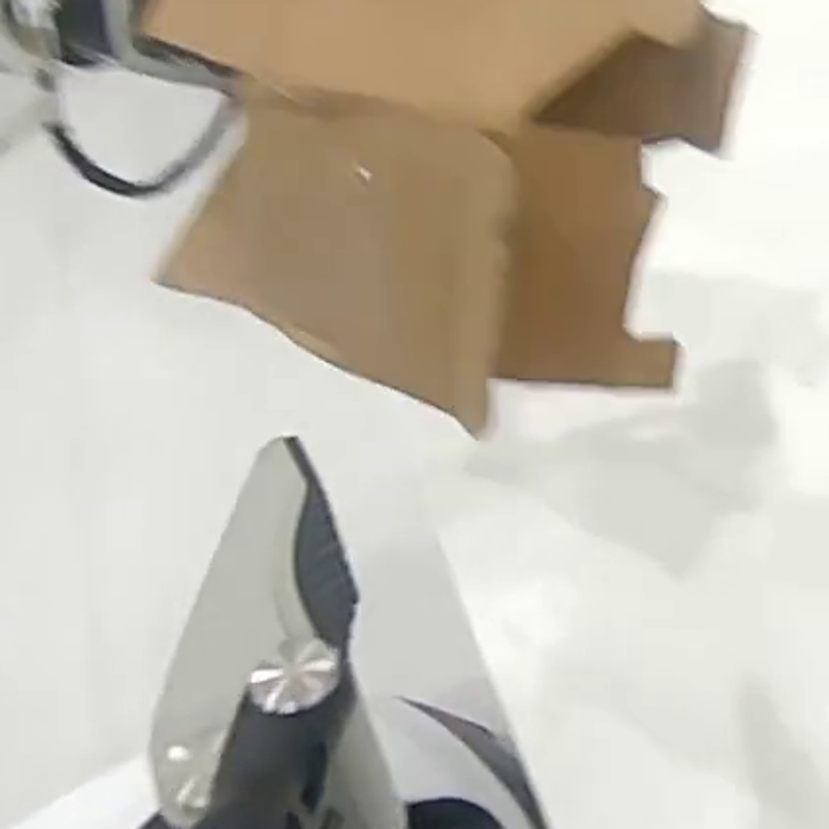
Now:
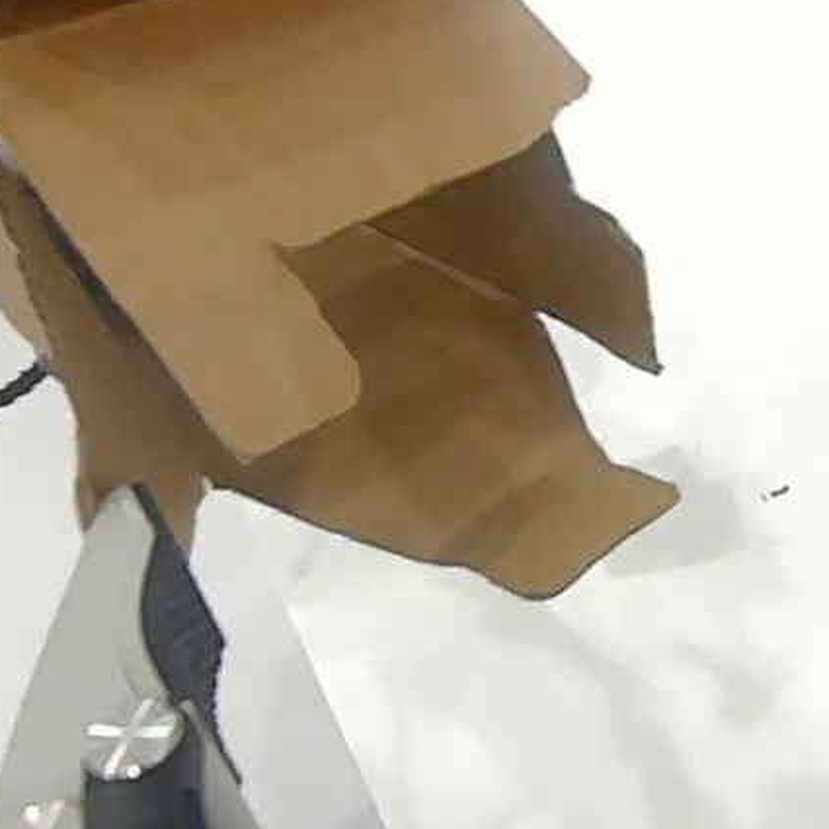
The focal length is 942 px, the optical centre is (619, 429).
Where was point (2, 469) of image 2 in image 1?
[144, 345]
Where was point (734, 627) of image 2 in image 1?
[822, 550]
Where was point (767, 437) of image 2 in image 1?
out of view
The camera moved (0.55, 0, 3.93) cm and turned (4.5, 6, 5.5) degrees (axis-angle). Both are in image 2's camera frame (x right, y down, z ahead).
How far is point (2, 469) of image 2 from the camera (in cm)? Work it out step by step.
In image 1: (144, 345)
Lens distortion: too large to triangulate
Depth ≈ 134.3 cm
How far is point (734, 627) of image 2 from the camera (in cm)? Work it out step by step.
In image 1: (822, 550)
Lens distortion: small
Corrected for the turn = (822, 550) rotated by (-4.5, -6, -5.5) degrees = (737, 608)
Disparity in y = 608 - 627 = -19 px
Pixels from centre = 608 - 429 = 179 px
Depth = (focal length * move down - pixels from centre * move ahead) / disparity = (942 * 0 - 179 * 3.93) / (-19) = (0 - 703.47) / (-19) = -703.47 / (-19) = 37.0 cm
